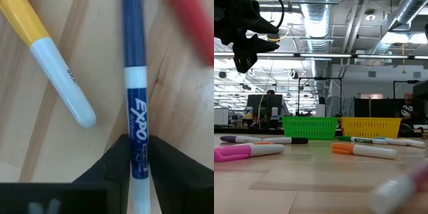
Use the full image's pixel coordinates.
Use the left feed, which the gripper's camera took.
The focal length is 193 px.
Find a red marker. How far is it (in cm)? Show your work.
Location: (200, 30)
Edges: (188, 36), (213, 22)
Apparent span = √((213 - 188)² + (36 - 22)²) = 29 px
Real span ≈ 1.2 cm
Distance from the camera = focal length × real span / apparent span = 193 × 1.2 / 29 = 8.0 cm
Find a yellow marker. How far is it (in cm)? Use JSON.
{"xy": [49, 59], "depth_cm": 8.3}
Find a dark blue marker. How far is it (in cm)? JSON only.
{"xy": [135, 71], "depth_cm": 8.5}
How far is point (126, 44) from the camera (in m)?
0.085
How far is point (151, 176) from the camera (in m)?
0.096
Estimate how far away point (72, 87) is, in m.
0.086
